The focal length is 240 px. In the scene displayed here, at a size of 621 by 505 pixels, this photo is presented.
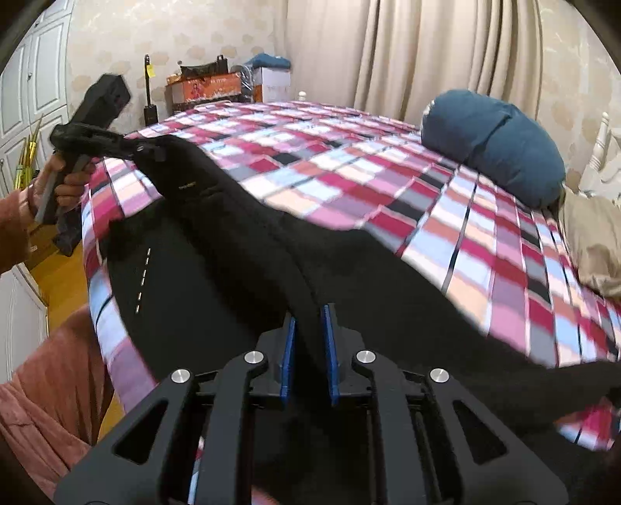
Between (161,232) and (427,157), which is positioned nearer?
(161,232)

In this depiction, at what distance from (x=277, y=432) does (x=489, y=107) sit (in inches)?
34.67

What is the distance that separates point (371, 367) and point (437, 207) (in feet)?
1.34

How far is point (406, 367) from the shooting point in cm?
16.7

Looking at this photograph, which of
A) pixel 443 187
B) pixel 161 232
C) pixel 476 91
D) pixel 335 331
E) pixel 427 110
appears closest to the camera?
pixel 335 331

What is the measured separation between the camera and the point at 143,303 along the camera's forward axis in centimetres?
19.2

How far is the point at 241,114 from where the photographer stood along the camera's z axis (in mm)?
917

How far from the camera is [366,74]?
1.24 m

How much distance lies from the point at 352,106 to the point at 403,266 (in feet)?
5.24

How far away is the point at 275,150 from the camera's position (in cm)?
52.9

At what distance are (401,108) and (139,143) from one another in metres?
1.58

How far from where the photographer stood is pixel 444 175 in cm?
52.4

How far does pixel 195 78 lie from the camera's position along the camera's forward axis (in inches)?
52.04

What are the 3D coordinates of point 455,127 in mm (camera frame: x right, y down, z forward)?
(441, -374, 553)

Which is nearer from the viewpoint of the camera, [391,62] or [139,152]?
[139,152]

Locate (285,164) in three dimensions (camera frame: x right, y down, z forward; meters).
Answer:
(-0.051, -0.180, 0.470)

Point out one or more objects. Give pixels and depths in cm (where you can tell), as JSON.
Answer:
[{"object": "black pants", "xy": [241, 249]}, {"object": "plaid bedspread", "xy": [349, 171], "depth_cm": 46.9}]

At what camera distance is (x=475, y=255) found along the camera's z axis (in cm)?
30.2
